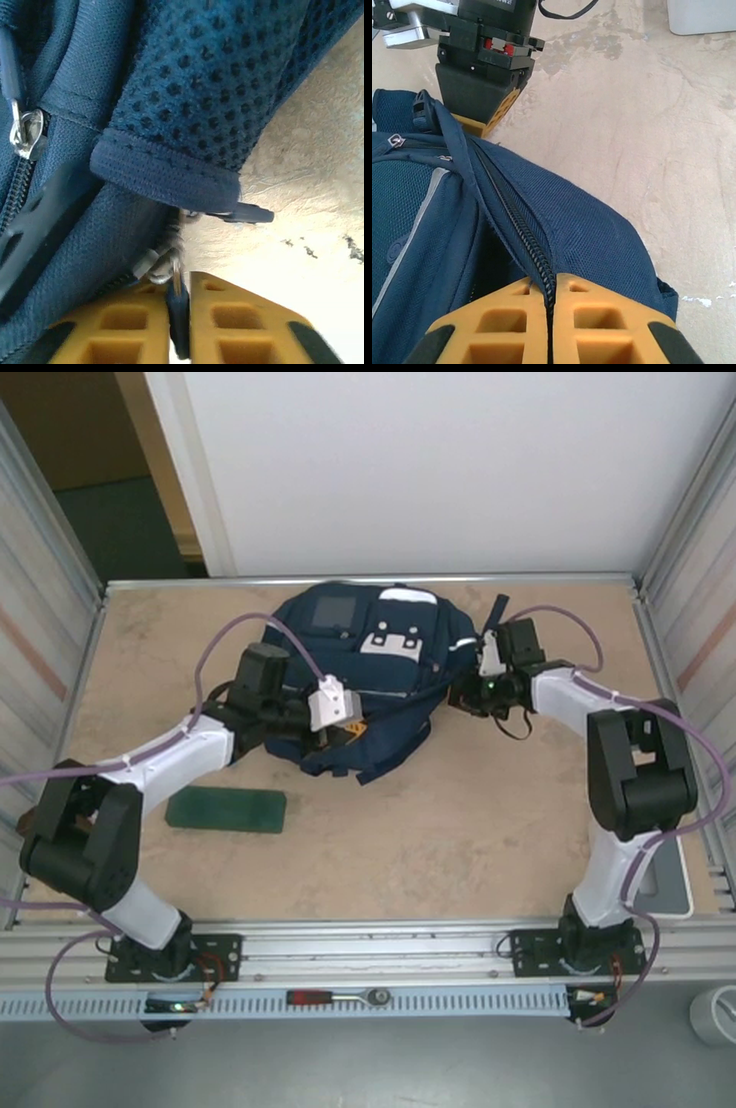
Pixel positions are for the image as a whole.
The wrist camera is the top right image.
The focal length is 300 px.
Work out how far the dark coil zip at pixel (523, 228) is from the camera's viewpoint.
=> about 9.4 cm
Give the depth of pixel (723, 281) relative to the camera.
=> about 21.8 cm
how far apart pixel (544, 142) and the dark coil zip at pixel (523, 228)
=> about 24.2 cm
Find which of pixel (706, 290) and pixel (544, 142) lies farther from the camera.
=> pixel (544, 142)
pixel (587, 253) vs pixel (594, 318), which is further away
=> pixel (587, 253)
